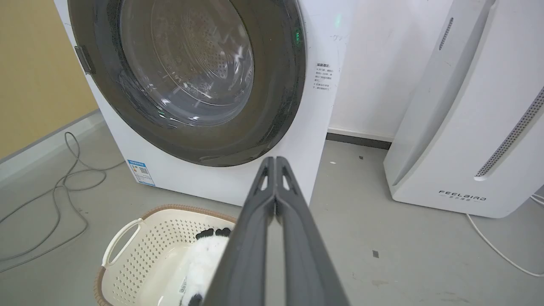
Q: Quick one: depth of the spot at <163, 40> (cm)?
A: 44 centimetres
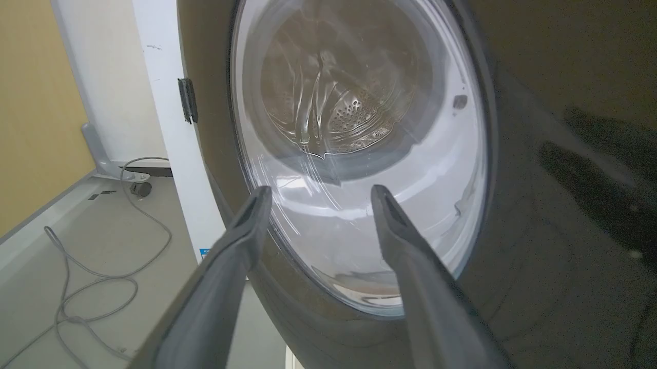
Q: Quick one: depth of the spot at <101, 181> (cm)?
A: 95 centimetres
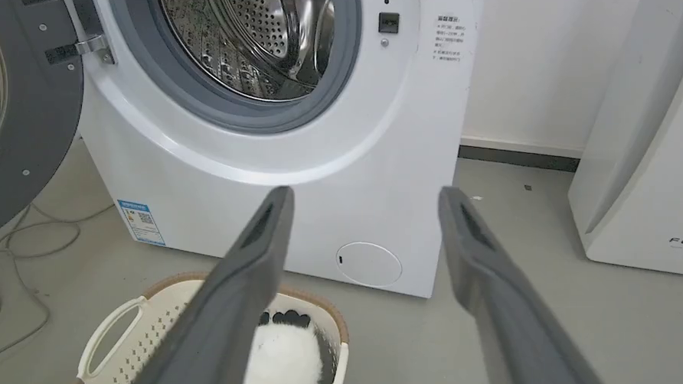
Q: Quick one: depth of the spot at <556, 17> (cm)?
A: 75 centimetres
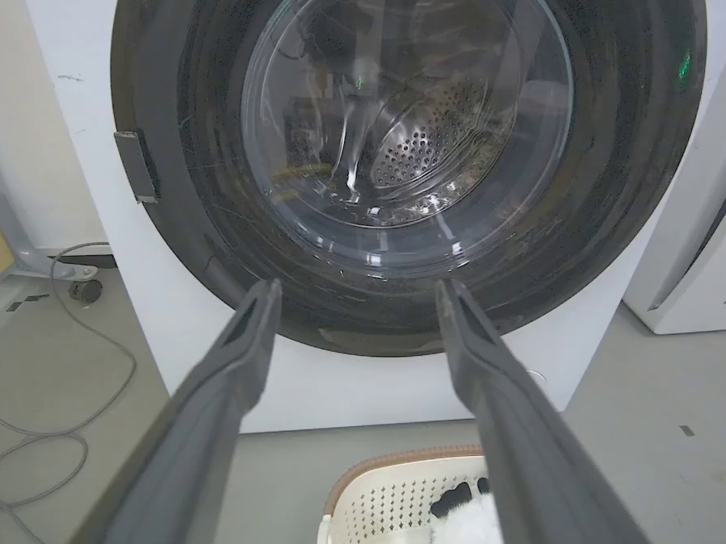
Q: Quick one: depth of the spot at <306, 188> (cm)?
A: 42 centimetres
